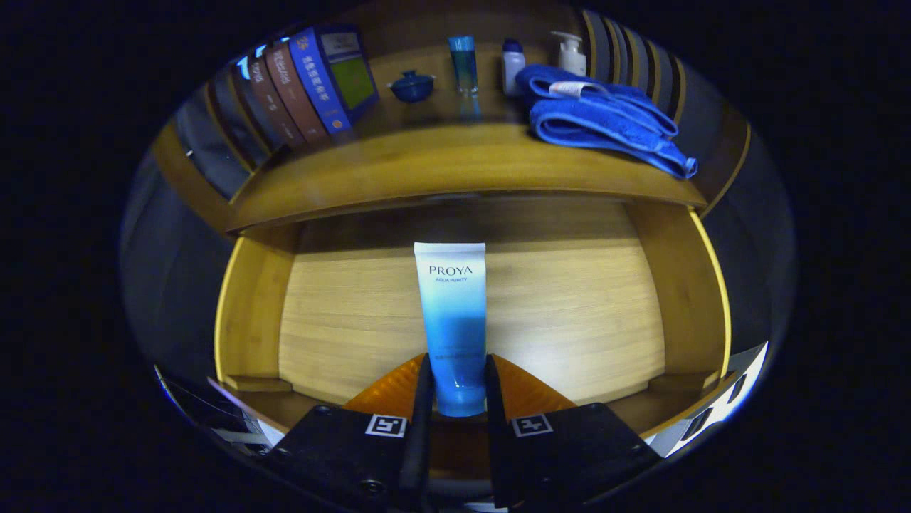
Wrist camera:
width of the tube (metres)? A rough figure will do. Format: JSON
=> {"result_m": 0.04}
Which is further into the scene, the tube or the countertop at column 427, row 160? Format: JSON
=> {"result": "countertop"}
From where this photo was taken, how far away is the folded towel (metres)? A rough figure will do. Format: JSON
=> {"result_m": 0.13}
